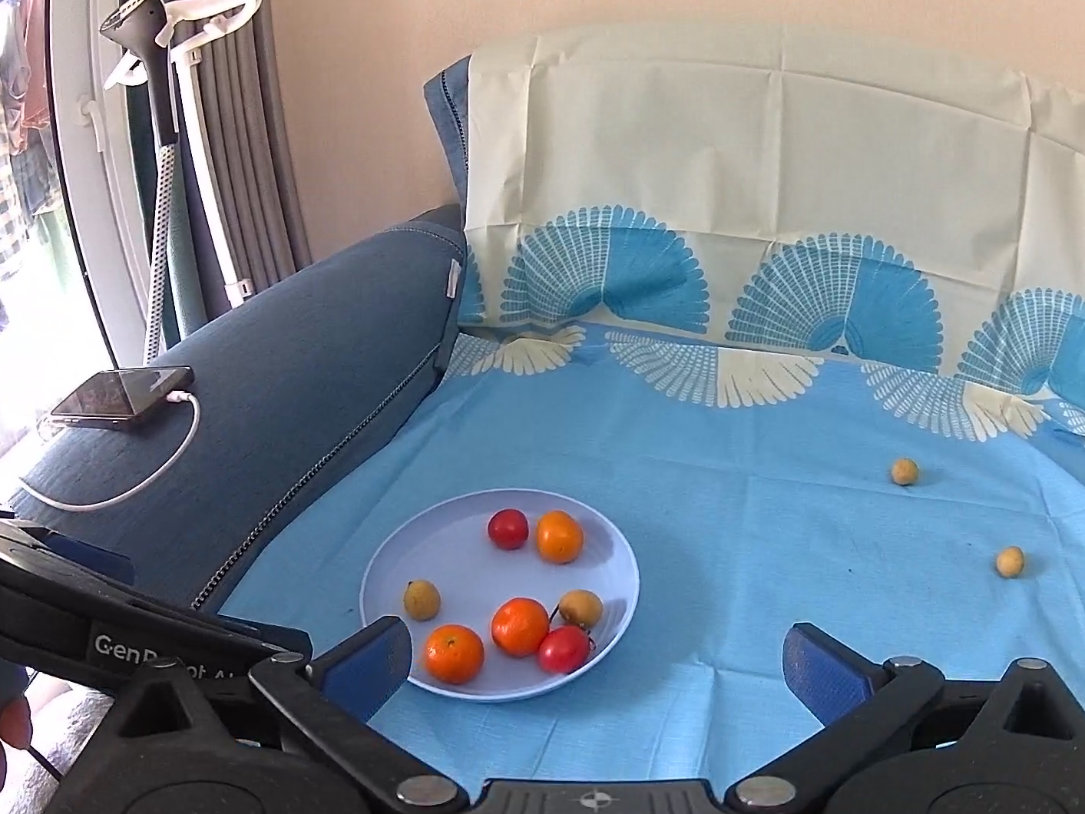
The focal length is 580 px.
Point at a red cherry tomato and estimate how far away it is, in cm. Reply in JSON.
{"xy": [564, 652], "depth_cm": 34.2}
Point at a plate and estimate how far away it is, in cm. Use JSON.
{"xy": [444, 544], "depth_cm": 43.9}
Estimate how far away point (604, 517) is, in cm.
43.4
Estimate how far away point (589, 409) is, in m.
0.60
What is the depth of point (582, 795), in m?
0.06
